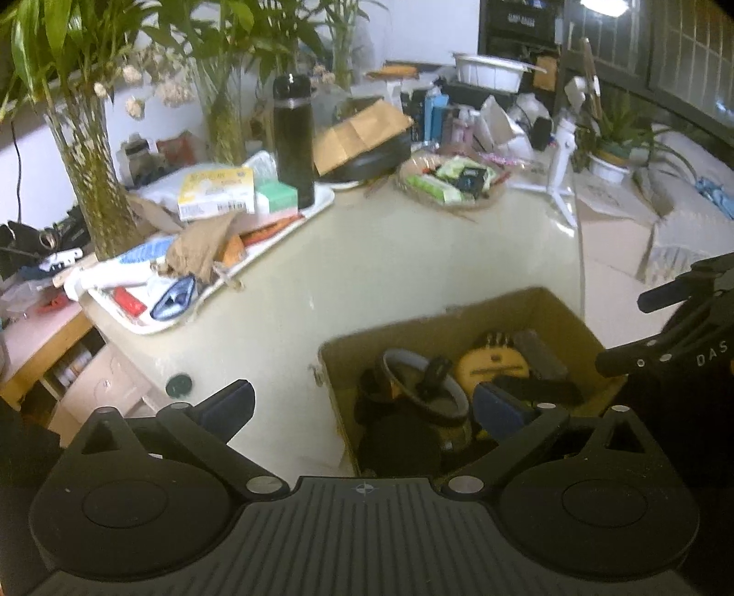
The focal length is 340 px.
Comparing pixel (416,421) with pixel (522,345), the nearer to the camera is pixel (416,421).
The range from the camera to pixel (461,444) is 24.8 cm.
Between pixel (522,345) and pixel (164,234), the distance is 58.0 cm.
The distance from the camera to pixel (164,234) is 52.4 cm.
